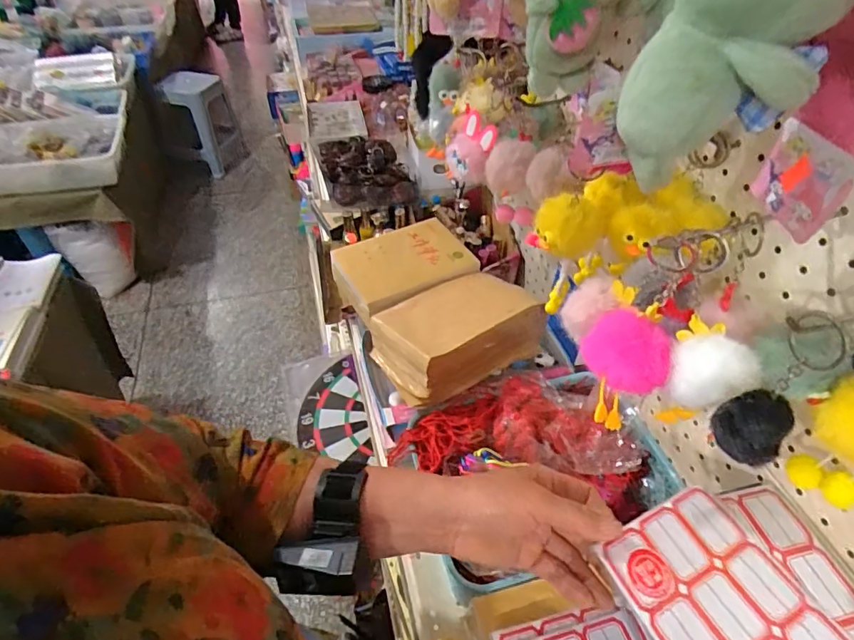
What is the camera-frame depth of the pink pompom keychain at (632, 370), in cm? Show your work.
Edge pixels: (618, 308), (618, 429)
Actual size across the view ~ 8.5 cm
Apparent size = 429 - 308 = 121 px
Focal length ~ 500 px
Distance from the camera = focal length * actual size / apparent size = 500 * 8.5 / 121 = 35.1 cm
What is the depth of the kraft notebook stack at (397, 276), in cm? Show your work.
Edge pixels: (338, 292), (459, 239)
Actual size across the view ~ 18.6 cm
Apparent size = sqrt((459 - 338)**2 + (292 - 239)**2) = 132 px
Distance from the camera = focal length * actual size / apparent size = 500 * 18.6 / 132 = 70.5 cm
